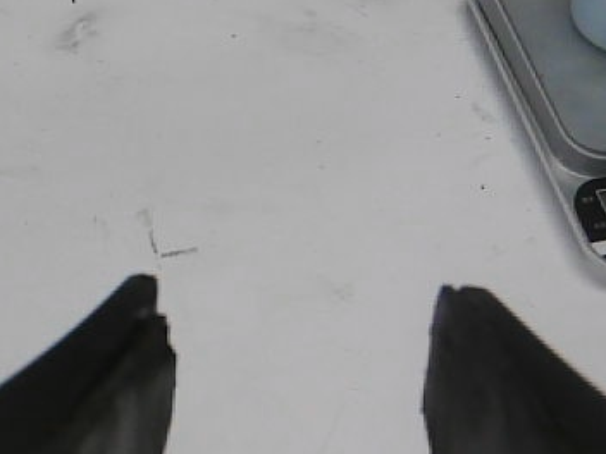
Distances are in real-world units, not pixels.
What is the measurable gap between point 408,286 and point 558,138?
0.103 m

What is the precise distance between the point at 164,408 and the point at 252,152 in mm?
319

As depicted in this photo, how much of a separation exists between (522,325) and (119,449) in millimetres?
50

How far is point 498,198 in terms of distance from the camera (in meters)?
0.424

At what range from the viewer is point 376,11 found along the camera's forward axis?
48.7 cm

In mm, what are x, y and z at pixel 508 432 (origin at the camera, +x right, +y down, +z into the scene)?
(23, 22, 96)

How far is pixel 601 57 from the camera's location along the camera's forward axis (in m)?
0.427

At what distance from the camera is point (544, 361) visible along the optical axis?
0.318 feet

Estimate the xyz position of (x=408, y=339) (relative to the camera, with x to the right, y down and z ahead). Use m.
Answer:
(0.047, 0.050, 0.384)

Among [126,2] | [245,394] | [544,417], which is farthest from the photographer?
[126,2]

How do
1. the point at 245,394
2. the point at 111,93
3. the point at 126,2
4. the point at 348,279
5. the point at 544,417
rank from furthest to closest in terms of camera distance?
the point at 126,2 → the point at 111,93 → the point at 348,279 → the point at 245,394 → the point at 544,417

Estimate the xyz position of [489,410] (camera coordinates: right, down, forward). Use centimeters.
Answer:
(2.2, 2.1, 10.2)

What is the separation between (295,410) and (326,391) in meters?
0.016

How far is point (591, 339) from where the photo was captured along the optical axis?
0.389m

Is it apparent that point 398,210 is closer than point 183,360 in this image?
No

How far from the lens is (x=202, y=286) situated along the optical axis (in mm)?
390

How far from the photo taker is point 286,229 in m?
0.408

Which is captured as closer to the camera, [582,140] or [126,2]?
[582,140]

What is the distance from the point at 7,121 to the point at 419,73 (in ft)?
0.721

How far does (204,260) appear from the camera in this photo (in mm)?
398

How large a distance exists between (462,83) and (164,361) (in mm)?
376

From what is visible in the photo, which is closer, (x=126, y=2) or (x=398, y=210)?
(x=398, y=210)

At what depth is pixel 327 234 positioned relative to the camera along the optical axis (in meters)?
0.408
